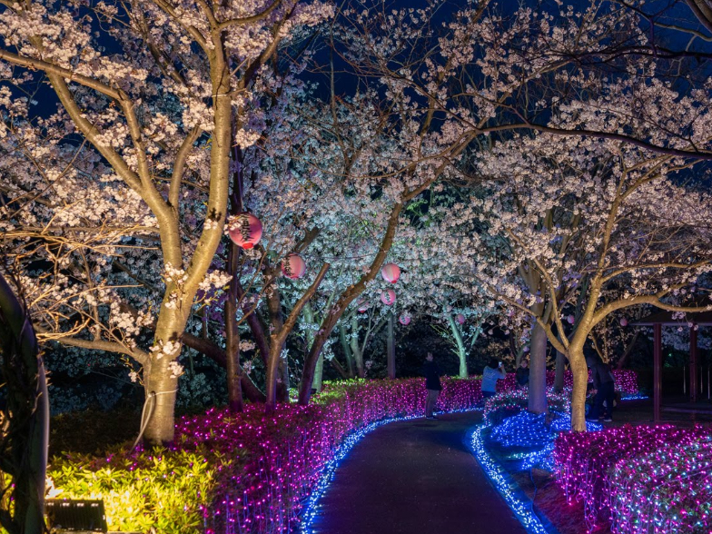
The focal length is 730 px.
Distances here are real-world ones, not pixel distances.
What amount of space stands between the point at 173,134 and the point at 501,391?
66.4 ft

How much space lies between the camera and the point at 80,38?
7.24 metres

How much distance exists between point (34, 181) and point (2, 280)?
7.55m

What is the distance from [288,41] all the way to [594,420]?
11653 mm

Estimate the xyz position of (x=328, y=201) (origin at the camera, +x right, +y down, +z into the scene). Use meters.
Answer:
(-0.50, -1.24, 13.84)

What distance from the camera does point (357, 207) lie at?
15.0 meters

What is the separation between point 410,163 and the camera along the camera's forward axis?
12.5 meters

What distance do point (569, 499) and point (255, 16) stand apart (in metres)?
6.72

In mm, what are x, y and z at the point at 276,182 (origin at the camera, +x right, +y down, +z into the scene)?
(-1428, -1551, 13465)

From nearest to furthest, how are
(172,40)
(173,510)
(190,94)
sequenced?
(173,510), (190,94), (172,40)

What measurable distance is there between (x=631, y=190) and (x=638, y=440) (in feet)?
14.9

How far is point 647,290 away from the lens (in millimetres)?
17206

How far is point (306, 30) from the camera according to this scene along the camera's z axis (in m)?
14.5

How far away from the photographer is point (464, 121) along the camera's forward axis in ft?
30.2

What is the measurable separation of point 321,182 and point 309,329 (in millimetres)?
6506

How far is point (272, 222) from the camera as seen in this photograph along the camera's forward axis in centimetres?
1343

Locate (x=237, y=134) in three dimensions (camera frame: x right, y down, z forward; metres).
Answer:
(-1.38, -1.56, 8.74)

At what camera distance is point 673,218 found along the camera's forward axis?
14.3 meters

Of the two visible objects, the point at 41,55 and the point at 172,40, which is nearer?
the point at 41,55

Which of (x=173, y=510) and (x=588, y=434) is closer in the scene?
(x=173, y=510)

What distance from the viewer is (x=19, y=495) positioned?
11.2 ft

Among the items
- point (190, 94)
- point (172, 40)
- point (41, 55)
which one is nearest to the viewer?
point (41, 55)

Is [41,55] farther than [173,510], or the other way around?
[41,55]
